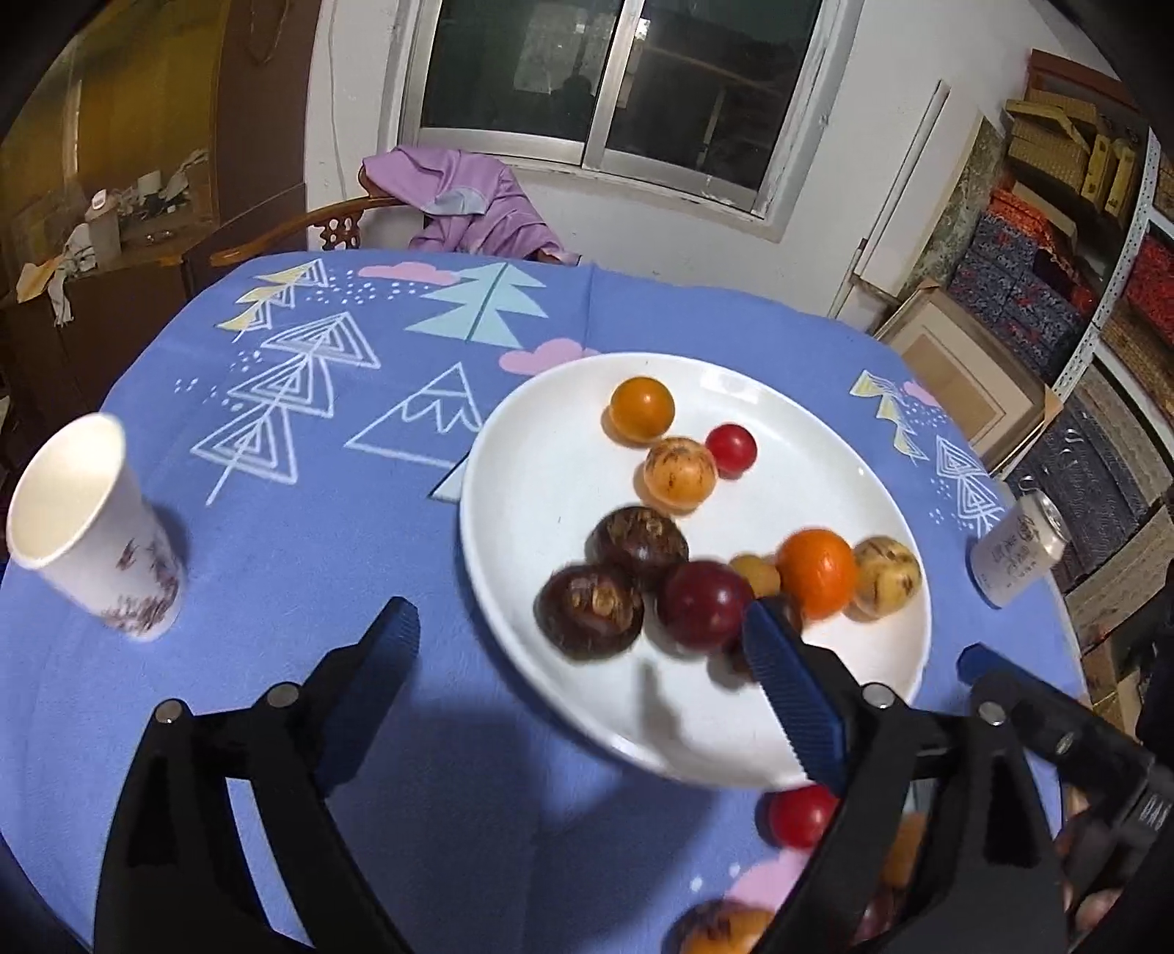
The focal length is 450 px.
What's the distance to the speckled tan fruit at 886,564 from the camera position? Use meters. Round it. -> The depth is 0.19 meters.
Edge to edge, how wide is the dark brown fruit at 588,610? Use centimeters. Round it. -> Maybe 4 centimeters.
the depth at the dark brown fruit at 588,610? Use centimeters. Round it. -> The camera is 16 centimeters from the dark brown fruit at 588,610.
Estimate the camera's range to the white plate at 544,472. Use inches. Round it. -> Maybe 9 inches.
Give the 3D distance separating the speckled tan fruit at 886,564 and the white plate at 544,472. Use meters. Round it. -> About 0.18 meters.
